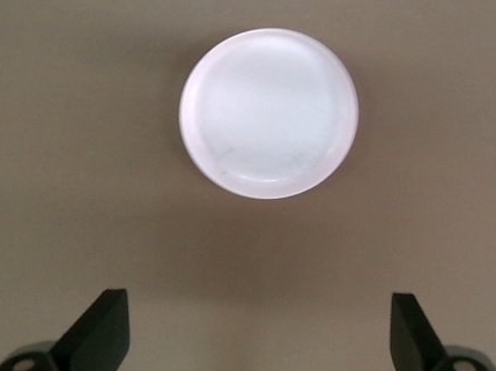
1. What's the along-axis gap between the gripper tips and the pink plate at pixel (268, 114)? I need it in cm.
32.8 cm
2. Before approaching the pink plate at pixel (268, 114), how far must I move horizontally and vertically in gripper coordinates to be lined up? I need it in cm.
1.2 cm to the left; 5.0 cm up
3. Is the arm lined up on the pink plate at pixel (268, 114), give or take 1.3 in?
no
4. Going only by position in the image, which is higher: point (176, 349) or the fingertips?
the fingertips
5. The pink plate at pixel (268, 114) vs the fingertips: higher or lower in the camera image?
higher
